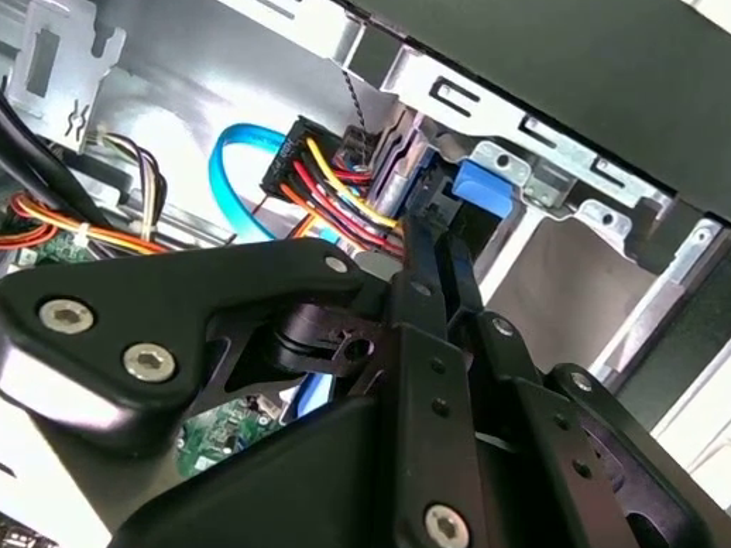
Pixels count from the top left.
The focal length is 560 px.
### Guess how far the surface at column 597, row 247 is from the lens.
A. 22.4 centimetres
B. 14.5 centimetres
A.

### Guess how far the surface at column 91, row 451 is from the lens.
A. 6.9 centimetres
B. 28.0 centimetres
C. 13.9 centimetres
A.

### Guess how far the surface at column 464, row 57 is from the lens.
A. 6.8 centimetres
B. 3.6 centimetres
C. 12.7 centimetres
C.

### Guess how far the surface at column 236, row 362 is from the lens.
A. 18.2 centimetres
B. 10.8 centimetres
B.

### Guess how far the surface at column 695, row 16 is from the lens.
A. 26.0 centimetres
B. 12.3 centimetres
B.

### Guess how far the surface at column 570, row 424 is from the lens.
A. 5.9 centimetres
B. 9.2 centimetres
B.

